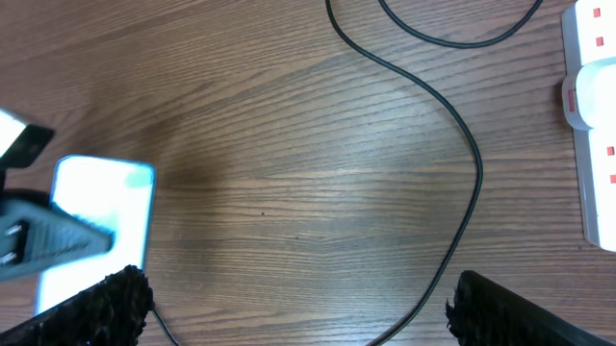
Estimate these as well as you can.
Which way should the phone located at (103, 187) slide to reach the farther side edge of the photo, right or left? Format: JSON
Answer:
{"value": "right"}
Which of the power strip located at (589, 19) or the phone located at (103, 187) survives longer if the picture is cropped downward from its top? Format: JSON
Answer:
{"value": "the phone"}
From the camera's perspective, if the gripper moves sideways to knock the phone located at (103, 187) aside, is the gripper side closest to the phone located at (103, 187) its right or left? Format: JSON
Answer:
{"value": "left"}
